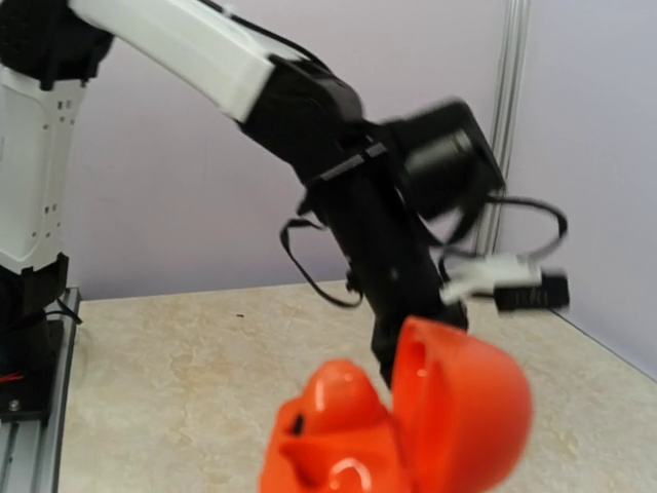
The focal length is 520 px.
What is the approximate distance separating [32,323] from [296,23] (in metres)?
0.544

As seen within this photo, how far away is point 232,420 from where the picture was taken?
513 mm

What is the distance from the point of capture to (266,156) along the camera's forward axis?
2.638 ft

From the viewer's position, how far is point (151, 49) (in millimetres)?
355

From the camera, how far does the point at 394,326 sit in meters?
0.363

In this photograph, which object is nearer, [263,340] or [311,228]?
[263,340]

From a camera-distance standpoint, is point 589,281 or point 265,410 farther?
point 589,281

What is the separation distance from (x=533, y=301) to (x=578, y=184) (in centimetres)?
52.0

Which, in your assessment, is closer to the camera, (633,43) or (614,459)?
(614,459)

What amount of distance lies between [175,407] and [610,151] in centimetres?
68.6

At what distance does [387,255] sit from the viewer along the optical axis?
0.351 m

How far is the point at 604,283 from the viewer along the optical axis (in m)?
0.741

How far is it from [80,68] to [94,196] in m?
0.346

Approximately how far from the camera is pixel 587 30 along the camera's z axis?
28.59 inches

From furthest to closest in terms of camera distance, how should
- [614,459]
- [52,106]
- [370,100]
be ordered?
[370,100], [614,459], [52,106]

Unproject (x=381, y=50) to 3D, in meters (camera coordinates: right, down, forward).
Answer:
(0.092, -0.313, 0.805)

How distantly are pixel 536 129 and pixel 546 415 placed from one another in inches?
20.38

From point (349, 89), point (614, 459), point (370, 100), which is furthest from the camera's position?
point (370, 100)

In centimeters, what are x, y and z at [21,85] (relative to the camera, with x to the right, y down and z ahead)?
(-25.1, -13.4, 38.9)

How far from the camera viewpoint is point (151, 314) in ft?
2.316

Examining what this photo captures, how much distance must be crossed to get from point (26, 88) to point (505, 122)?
0.786m

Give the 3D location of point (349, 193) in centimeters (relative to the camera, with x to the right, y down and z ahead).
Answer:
(1.7, -3.5, 34.3)

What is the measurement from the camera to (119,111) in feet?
2.300
